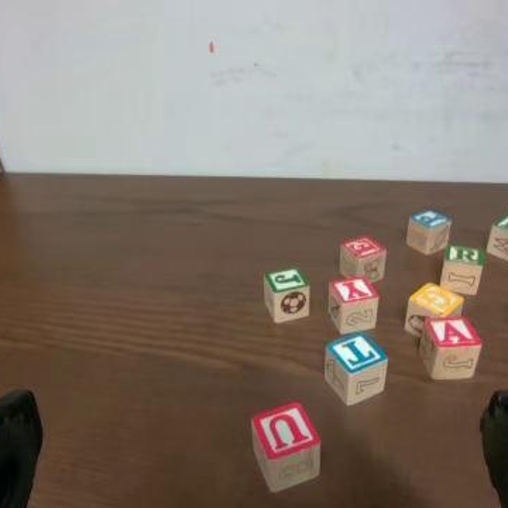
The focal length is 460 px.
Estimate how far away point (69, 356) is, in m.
0.349
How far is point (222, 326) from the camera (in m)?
0.371
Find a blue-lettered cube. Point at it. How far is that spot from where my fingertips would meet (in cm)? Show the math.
Where the fingertips would meet: at (252, 416), depth ≈ 9.5 cm
Blue-lettered cube: at (428, 225), depth ≈ 43.0 cm
Forward = object depth − fingertip depth = 43.0 − 9.5 = 33.5 cm
Right of the fingertips ≈ 16.1 cm
Down from the fingertips ≈ -6.1 cm
Total distance = √(forward² + right² + down²) = √(33.5² + 16.1² + (-6.1)²) = 37.7 cm
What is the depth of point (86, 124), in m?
0.638
